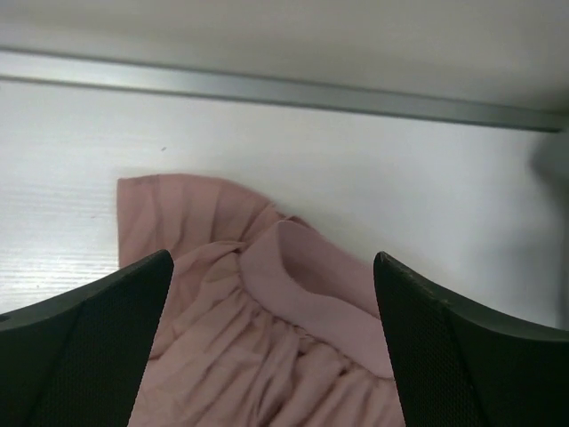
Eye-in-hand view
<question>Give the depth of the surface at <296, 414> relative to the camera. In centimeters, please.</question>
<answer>25.0 centimeters</answer>
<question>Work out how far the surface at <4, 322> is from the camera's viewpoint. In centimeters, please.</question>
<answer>7.2 centimeters</answer>
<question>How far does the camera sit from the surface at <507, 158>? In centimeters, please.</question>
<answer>40.1 centimeters</answer>
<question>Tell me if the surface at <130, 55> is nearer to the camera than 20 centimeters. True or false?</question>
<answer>False</answer>
